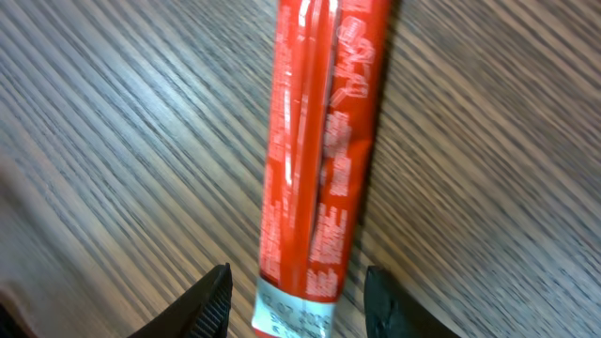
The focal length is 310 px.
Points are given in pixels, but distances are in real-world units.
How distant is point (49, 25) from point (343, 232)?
5.57 inches

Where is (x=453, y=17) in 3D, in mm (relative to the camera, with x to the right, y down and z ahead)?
(37, -36, 72)

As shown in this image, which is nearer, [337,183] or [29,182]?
[337,183]

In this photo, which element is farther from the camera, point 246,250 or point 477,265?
point 246,250

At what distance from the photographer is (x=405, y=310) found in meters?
0.065

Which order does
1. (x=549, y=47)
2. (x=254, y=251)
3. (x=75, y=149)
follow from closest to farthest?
(x=549, y=47), (x=254, y=251), (x=75, y=149)

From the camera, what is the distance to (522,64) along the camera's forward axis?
6.9cm

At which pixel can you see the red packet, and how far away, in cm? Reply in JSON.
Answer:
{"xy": [319, 160], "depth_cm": 8.3}

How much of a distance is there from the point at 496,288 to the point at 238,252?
82 mm

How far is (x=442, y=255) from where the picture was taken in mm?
86

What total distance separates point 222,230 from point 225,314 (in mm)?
33

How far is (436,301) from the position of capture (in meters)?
0.090

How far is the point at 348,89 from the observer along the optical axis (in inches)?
3.07

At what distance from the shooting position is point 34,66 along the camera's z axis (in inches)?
5.17

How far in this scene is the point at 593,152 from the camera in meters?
0.068

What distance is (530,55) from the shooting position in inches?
2.70

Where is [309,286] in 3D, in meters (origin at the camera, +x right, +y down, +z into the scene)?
(0.003, 0.034, 0.088)

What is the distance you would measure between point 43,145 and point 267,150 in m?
0.121
